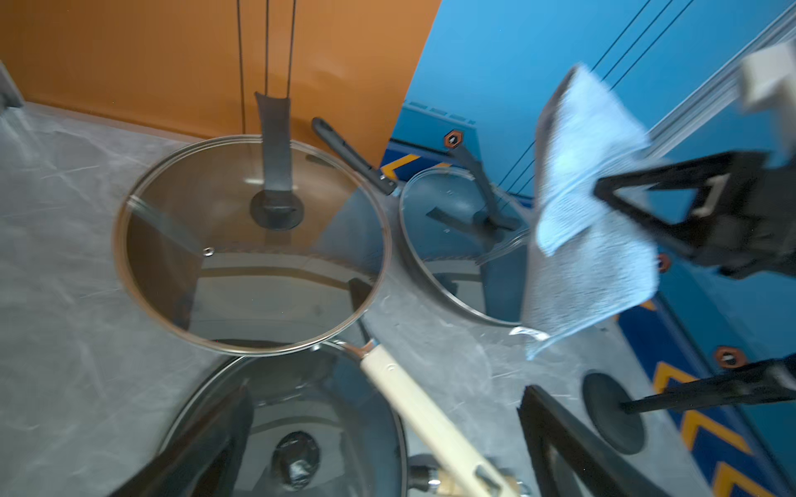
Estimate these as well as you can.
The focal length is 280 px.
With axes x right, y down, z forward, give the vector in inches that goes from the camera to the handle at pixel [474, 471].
3.0, 7.5, 9.7
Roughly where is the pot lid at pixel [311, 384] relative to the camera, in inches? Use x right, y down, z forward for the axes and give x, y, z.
-3.8, 6.5, 13.7
